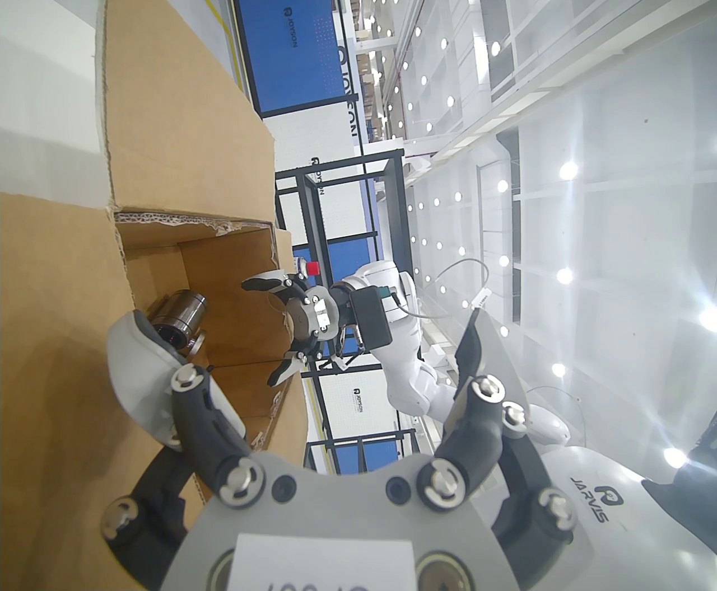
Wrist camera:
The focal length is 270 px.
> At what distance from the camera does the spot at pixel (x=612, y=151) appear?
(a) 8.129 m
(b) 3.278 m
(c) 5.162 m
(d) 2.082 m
b
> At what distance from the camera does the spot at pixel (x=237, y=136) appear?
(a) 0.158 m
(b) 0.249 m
b
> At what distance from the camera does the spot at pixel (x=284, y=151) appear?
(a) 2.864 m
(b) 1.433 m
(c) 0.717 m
a
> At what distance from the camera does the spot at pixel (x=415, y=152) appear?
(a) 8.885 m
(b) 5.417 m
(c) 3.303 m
b
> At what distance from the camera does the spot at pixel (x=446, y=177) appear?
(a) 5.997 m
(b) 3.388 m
a
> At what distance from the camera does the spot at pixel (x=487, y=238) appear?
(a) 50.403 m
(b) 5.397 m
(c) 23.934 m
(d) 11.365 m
b
